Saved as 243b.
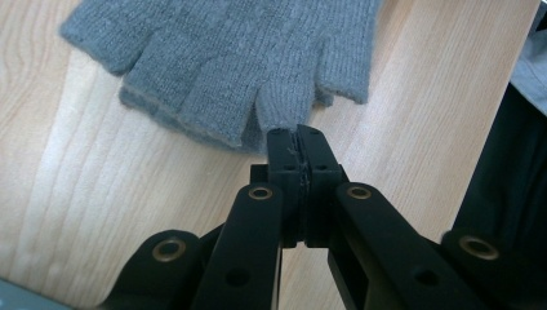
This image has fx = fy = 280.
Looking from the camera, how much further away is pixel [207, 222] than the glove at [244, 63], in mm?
28 mm

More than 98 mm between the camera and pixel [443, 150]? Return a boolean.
true

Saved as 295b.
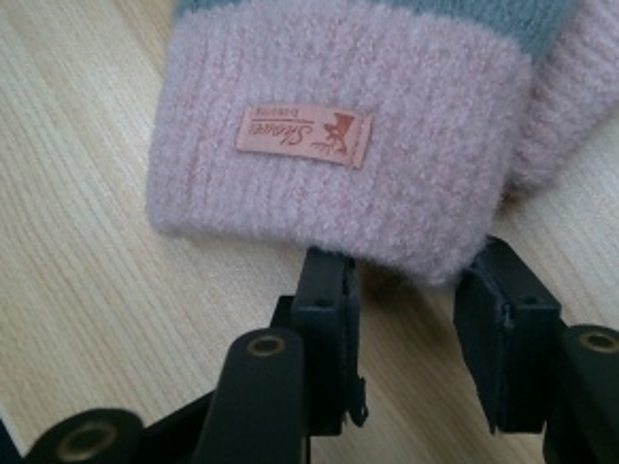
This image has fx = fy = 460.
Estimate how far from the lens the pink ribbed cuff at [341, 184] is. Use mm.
96 mm

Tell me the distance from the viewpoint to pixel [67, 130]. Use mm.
134 mm

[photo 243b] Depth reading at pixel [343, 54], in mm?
140 mm

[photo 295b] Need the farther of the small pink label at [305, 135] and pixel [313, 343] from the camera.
the small pink label at [305, 135]

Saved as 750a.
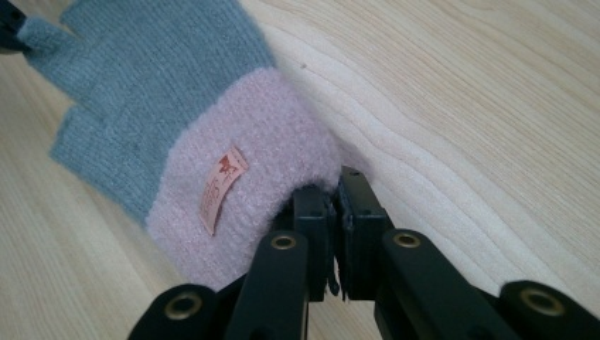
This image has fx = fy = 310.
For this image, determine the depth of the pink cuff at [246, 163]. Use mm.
102 mm

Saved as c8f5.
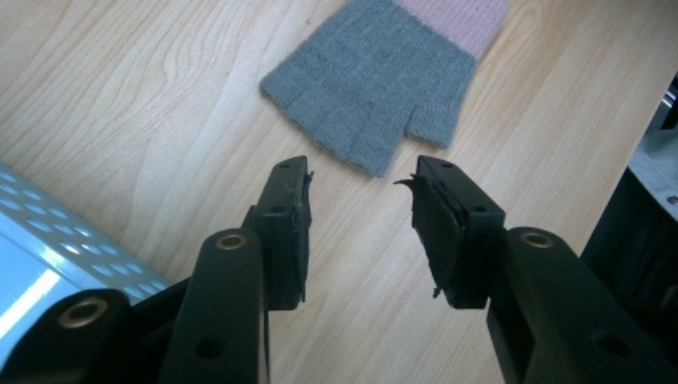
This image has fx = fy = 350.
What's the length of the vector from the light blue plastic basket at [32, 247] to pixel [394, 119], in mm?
182 mm

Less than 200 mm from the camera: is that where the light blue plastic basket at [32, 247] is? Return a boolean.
true

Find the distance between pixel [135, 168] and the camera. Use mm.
195 mm

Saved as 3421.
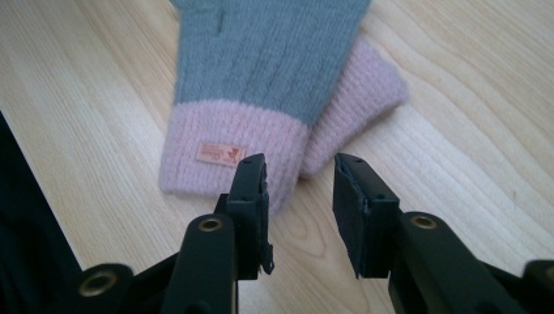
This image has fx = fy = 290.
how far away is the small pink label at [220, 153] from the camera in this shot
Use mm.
152 mm

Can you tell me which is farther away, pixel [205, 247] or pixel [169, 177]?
pixel [169, 177]

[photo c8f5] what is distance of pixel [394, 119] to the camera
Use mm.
217 mm

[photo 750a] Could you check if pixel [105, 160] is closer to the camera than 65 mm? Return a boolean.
false

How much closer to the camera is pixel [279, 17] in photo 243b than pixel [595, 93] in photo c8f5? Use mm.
103 mm

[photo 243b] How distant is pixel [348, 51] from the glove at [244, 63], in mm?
53 mm

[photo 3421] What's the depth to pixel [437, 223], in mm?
67 mm

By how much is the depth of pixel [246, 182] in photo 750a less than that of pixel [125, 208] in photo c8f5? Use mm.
94 mm

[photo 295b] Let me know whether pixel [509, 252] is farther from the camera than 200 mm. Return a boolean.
false

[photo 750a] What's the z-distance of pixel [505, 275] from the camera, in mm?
153 mm

